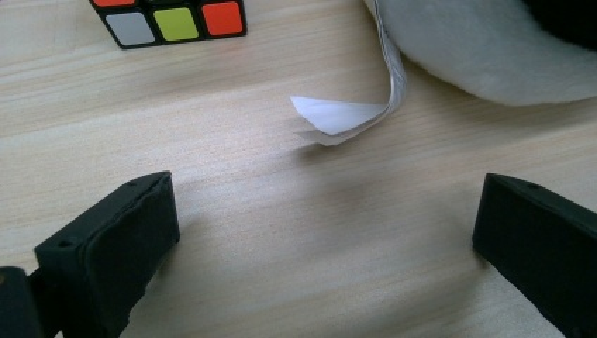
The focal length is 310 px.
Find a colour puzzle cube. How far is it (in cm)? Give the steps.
Pixel: (145, 23)
Edge pixels: (104, 24), (245, 24)
Size in pixels = 245 - 104 = 141 px
True size: about 5.5 cm
Distance = focal length * true size / size in pixels = 310 * 5.5 / 141 = 12.1 cm
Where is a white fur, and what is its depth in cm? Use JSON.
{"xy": [478, 41], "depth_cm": 8.1}
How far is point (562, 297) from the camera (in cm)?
6.3
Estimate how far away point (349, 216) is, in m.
0.10
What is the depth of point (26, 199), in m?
0.10
